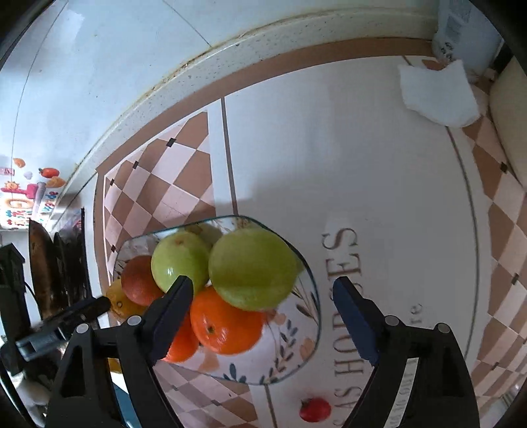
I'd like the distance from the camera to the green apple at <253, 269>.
117 millimeters.

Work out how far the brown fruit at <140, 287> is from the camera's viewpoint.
164 millimeters.

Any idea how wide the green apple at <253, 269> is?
58 millimeters.

